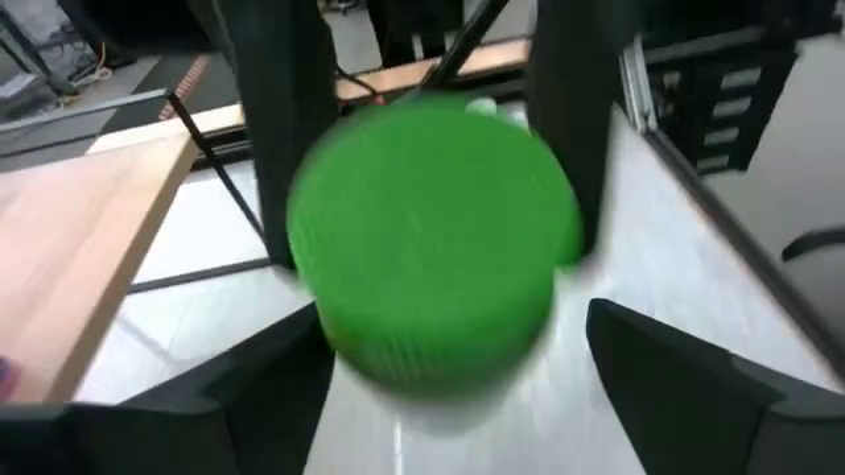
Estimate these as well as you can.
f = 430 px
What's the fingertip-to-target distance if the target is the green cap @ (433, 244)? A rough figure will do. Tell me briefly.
Approximately 5 cm.
